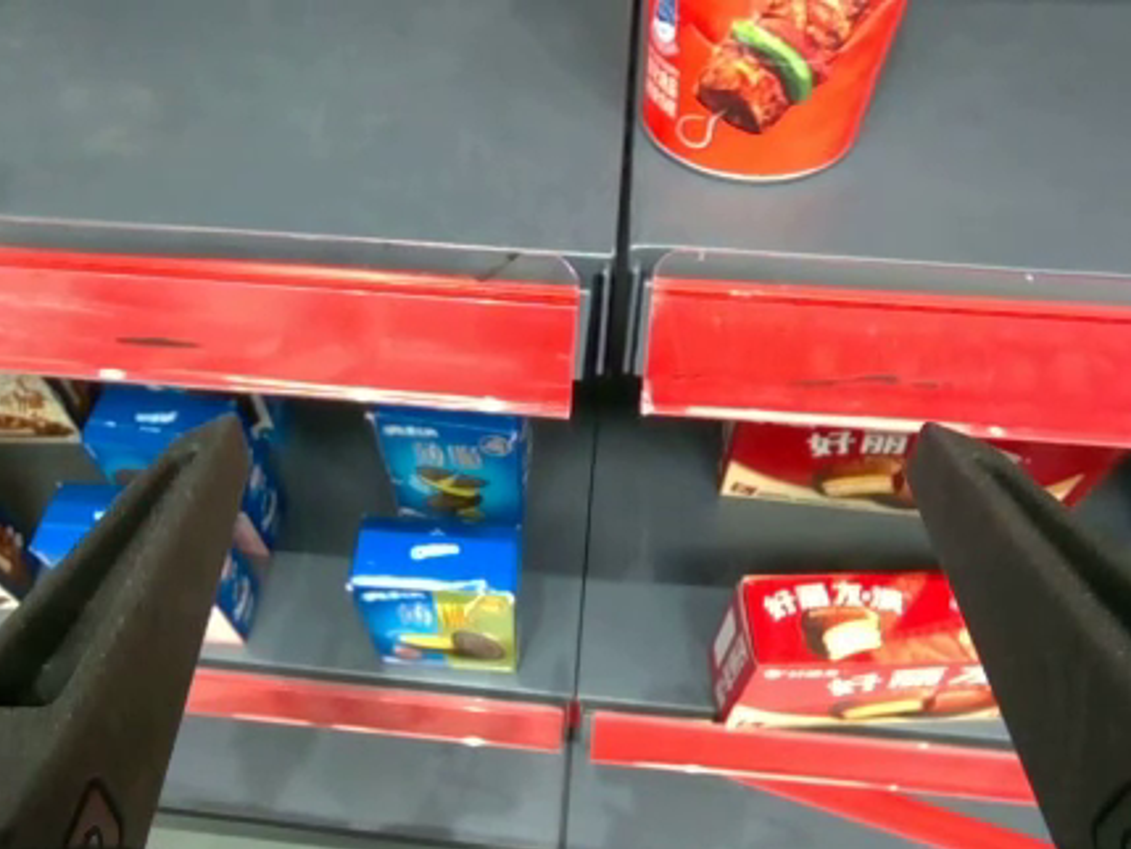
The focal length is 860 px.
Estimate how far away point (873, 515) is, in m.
0.69
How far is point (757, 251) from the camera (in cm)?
25.5
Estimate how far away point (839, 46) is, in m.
0.23
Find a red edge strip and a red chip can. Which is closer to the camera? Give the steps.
Red edge strip: at (254, 697), depth ~ 63.6 cm
Red chip can: at (765, 67), depth ~ 23.8 cm
Compare the depths: 23.8 < 63.6
Closer: red chip can
